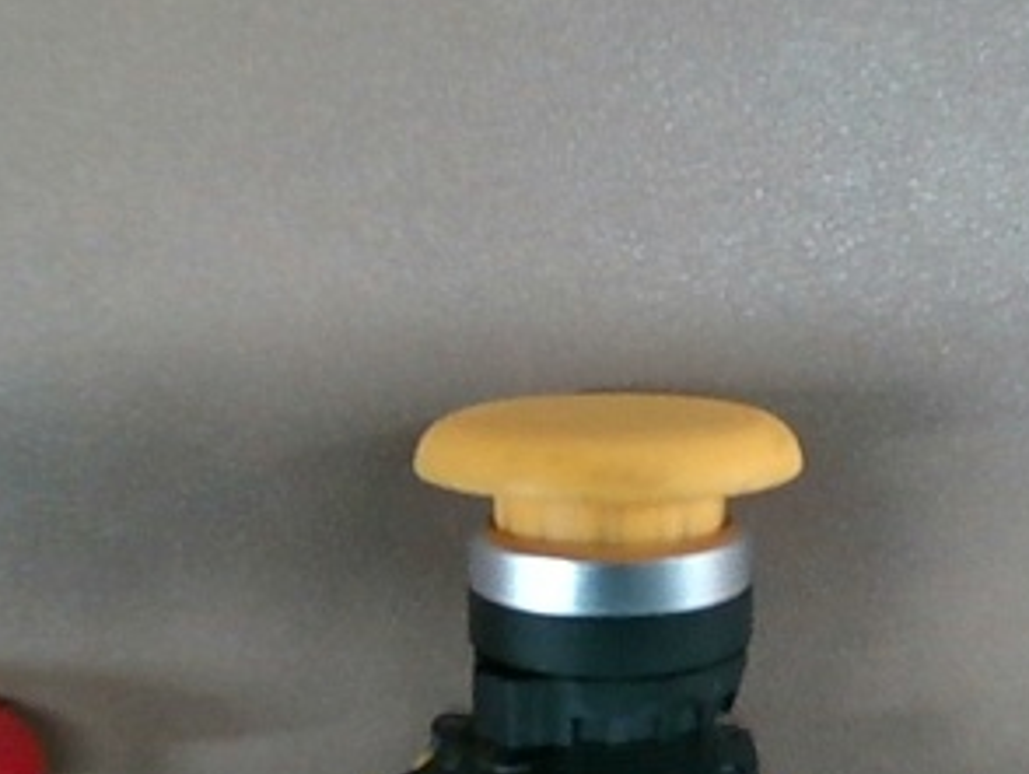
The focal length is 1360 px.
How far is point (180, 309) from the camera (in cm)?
15.6
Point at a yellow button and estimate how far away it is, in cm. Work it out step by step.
Position in the image: (582, 471)
Edge pixels: (418, 474), (796, 474)
Apparent size = 796 − 418 = 378 px
True size ≈ 3.8 cm
Depth = focal length × true size / apparent size = 1360 × 3.8 / 378 = 13.7 cm
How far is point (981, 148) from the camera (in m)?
0.15
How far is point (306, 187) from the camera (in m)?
0.15
